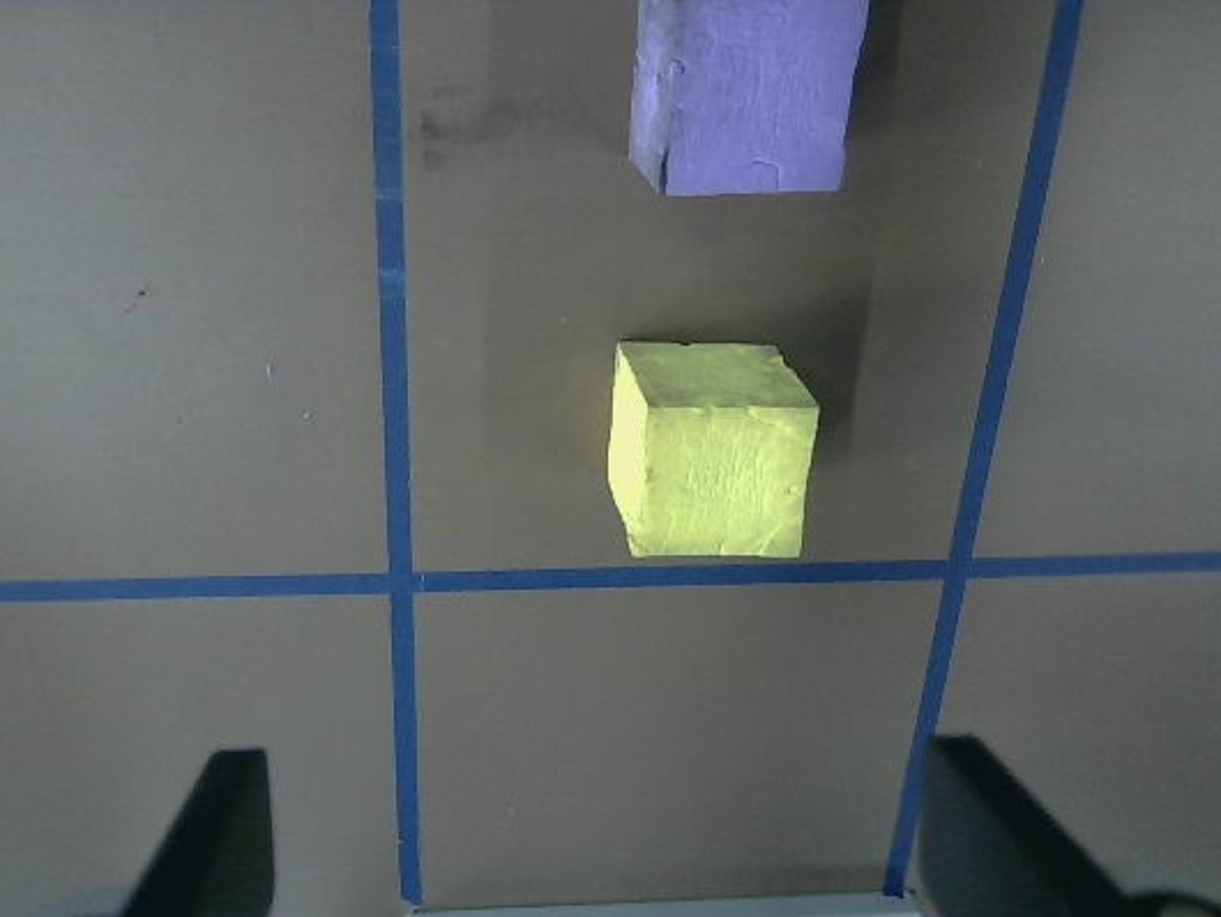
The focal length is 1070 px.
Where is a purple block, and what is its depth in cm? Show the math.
Location: (745, 63)
Opposite edges: (636, 85), (851, 85)
Apparent span = 851 - 636 = 215 px
Physical span ≈ 6.9 cm
Depth = focal length * physical span / apparent span = 1070 * 6.9 / 215 = 34.3 cm
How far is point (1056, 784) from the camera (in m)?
0.509
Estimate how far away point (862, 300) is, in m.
0.409
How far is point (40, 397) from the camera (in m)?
0.410
